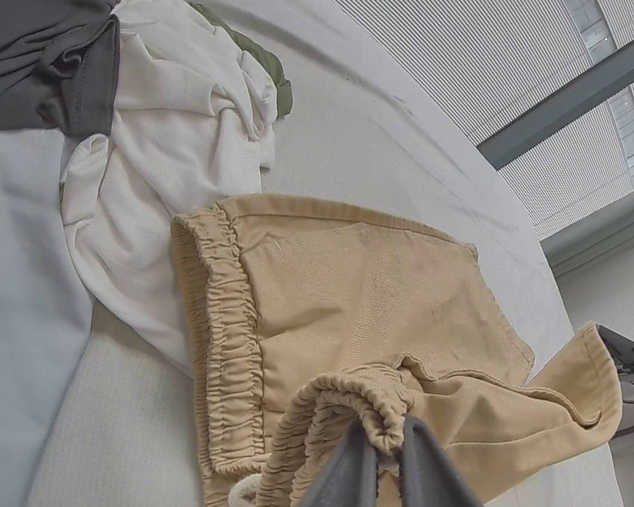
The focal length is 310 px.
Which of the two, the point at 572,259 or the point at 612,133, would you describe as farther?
the point at 572,259

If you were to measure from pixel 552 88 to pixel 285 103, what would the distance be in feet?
4.369

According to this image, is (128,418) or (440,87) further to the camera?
(440,87)

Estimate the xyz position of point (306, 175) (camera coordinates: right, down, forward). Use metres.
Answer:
(-0.012, -0.076, 0.301)

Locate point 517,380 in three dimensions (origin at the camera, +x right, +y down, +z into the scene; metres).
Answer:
(0.269, 0.178, 0.344)

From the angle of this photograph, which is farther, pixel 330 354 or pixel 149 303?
pixel 330 354

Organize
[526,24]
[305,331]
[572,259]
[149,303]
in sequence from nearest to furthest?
[149,303] → [305,331] → [526,24] → [572,259]

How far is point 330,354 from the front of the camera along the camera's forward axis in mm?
186

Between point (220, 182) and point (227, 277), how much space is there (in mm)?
61

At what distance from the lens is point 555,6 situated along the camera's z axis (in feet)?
2.373

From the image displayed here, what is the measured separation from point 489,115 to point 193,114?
135.3 centimetres

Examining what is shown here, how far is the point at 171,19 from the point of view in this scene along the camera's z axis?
19.9 cm

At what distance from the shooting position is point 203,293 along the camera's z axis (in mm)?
163

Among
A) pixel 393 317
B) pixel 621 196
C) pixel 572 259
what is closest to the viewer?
pixel 393 317

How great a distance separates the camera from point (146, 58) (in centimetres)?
16.3

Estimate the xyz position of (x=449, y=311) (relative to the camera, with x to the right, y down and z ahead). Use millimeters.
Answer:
(154, 69, 335)

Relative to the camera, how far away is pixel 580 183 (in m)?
1.199

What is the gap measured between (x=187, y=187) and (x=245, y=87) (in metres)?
0.105

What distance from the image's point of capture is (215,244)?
16.2cm

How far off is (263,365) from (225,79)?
0.622 ft

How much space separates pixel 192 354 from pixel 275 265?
2.69 inches

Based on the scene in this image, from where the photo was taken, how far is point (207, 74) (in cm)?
18.9

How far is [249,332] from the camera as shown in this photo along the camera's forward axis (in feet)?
0.515
